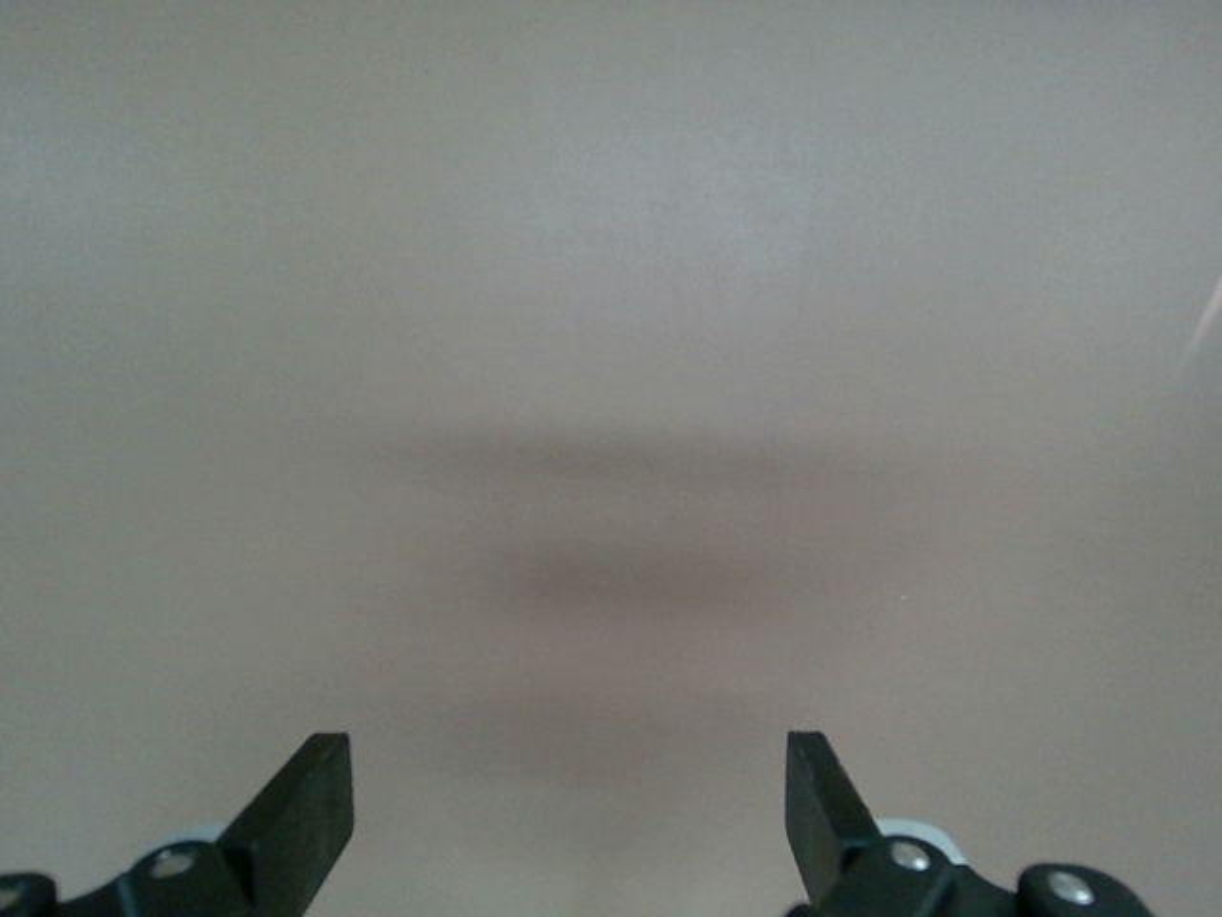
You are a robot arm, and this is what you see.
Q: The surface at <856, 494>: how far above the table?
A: 0 millimetres
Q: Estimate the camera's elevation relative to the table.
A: 520 millimetres
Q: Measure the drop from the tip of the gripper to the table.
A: 374 millimetres
